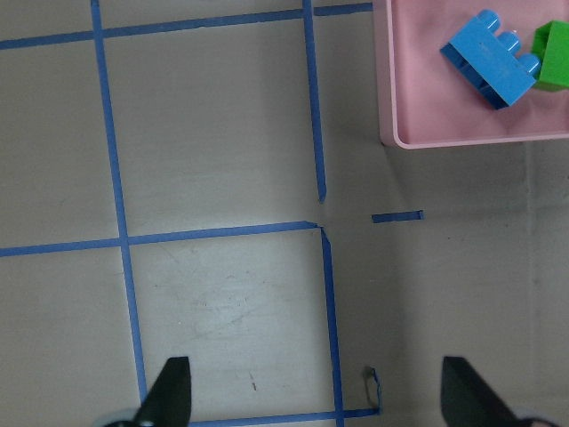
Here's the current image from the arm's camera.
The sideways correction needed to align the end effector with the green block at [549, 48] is 25.9 centimetres right.
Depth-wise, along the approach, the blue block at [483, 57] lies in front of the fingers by 29.4 centimetres.
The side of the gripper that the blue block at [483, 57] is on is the right.
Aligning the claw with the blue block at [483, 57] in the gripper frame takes 19.0 centimetres right and 19.0 centimetres up.
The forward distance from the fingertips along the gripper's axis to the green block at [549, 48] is 29.3 centimetres.
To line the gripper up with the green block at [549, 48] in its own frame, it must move 20.0 centimetres up.
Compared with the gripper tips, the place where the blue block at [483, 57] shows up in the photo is higher.
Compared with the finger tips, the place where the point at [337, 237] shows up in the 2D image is higher.
